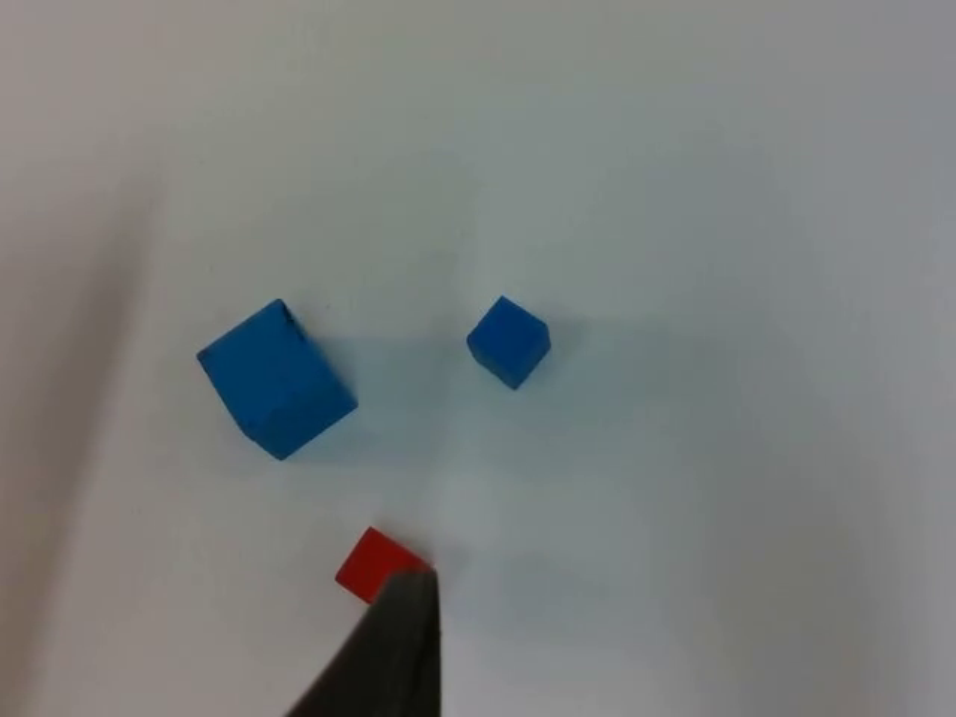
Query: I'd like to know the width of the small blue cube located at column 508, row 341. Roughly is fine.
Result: 4 cm.
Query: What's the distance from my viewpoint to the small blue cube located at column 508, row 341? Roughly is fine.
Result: 43 cm.
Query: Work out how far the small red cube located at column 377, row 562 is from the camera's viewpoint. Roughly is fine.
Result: 41 cm.
